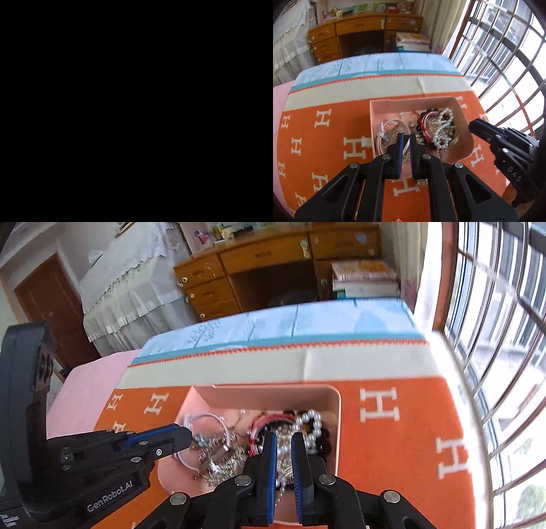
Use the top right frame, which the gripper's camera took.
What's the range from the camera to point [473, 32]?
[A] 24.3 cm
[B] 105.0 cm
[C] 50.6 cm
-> C
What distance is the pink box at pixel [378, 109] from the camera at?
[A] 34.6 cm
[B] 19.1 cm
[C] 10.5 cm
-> B
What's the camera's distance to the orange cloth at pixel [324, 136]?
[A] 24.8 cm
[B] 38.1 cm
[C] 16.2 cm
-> C
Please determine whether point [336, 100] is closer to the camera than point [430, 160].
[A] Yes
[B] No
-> B
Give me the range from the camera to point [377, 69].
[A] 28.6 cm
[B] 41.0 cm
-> A
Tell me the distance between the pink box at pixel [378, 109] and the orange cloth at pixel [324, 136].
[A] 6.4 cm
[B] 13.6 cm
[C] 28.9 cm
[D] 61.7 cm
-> B
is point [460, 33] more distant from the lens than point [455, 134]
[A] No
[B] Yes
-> B
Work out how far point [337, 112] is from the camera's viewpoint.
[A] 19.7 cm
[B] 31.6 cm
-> A
